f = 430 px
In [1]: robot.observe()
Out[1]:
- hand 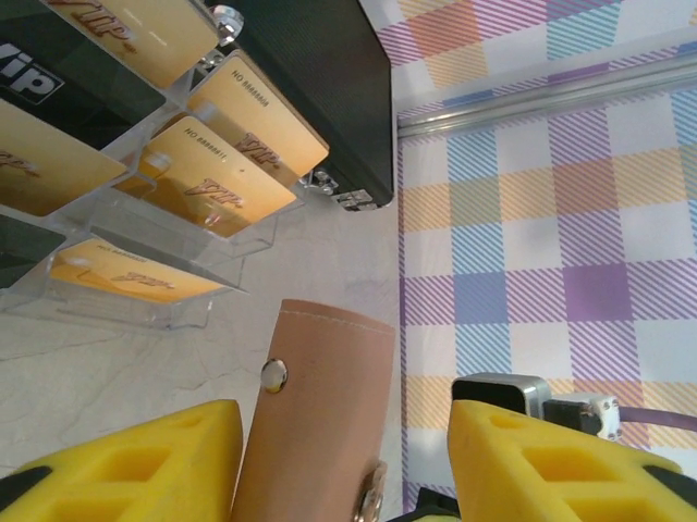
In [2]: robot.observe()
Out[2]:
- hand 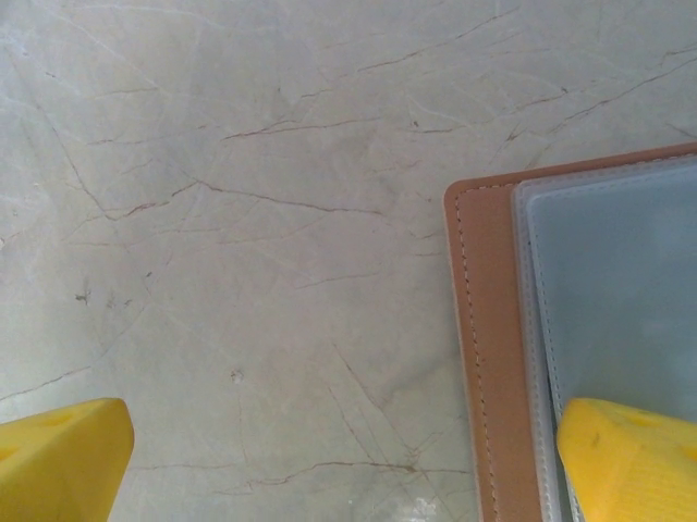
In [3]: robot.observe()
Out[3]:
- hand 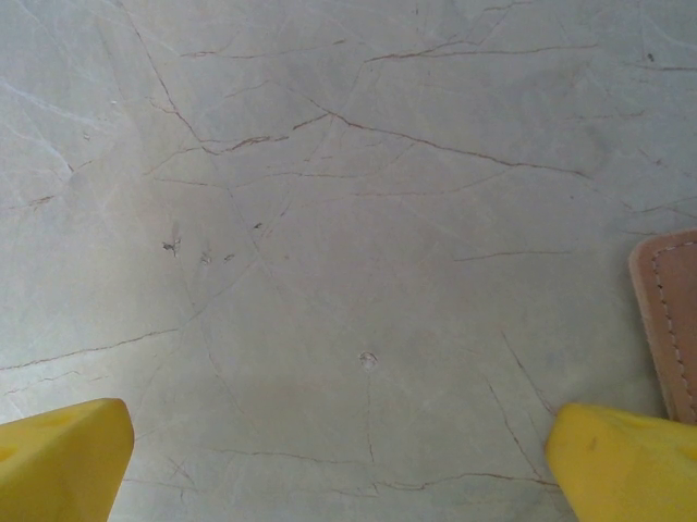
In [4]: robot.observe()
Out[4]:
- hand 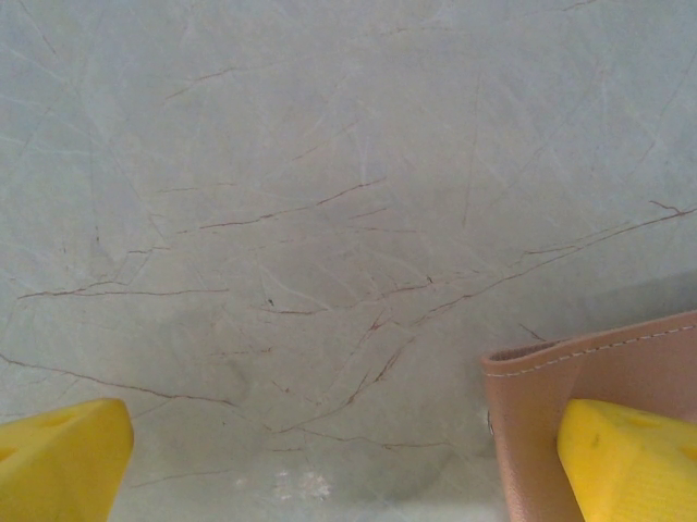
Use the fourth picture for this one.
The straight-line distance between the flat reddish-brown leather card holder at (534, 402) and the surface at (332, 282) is 5.2 cm.
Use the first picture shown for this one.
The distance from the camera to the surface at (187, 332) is 29.0 cm.
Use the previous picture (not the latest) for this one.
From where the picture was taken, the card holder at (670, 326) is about 8.5 cm away.
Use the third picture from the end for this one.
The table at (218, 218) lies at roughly 13.0 cm from the camera.
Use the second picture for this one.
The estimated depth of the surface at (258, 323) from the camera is 12.4 cm.
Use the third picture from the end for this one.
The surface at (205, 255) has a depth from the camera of 13.1 cm.
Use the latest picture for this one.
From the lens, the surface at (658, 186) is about 9.9 cm away.
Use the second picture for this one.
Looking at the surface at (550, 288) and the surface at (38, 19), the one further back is the surface at (38, 19).
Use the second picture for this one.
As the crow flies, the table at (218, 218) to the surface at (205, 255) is 1.2 cm.
